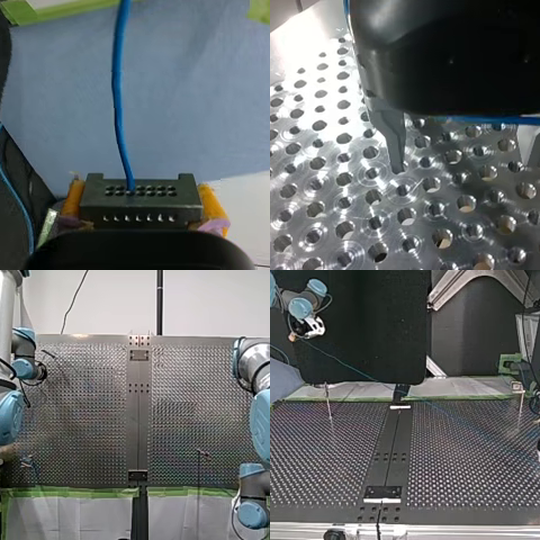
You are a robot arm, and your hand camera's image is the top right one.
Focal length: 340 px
1. Pixel (453, 232): less than 190 mm from camera? Reply YES or NO.
YES
2. How big is the depth gap between pixel (321, 117) and the perforated table at (307, 197), in millimeters?
37
3. What's the length of the vector from pixel (321, 117) to the perforated table at (307, 197), in millimeters?
56
